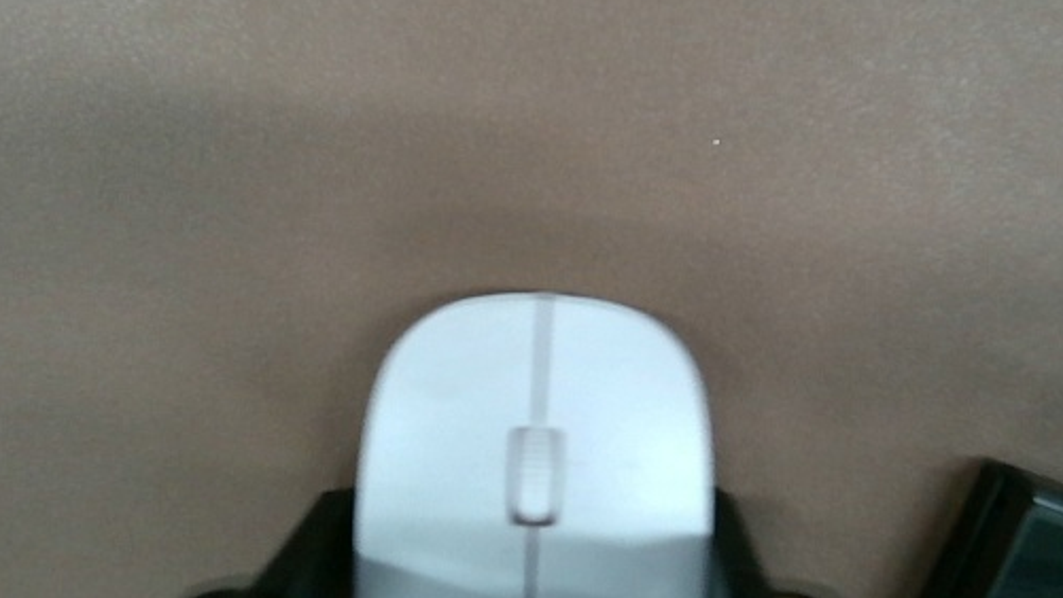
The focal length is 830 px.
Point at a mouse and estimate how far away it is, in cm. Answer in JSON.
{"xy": [537, 469], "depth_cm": 13.2}
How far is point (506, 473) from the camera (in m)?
0.132
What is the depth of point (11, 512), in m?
0.148
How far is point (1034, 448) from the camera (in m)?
0.142
